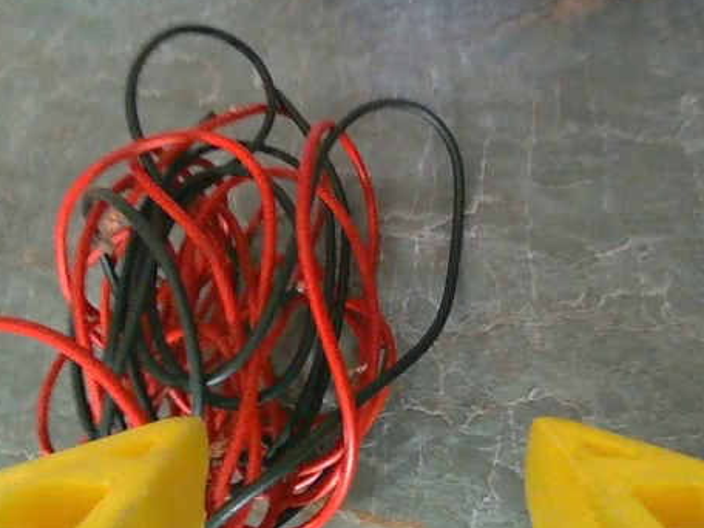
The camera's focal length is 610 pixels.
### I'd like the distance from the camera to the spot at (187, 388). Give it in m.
0.152

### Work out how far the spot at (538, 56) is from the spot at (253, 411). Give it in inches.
5.4

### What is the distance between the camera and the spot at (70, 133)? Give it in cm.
31.3

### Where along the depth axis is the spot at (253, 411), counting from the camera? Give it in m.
0.147

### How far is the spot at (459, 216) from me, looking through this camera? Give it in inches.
7.2

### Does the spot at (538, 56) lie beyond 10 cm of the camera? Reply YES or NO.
YES.

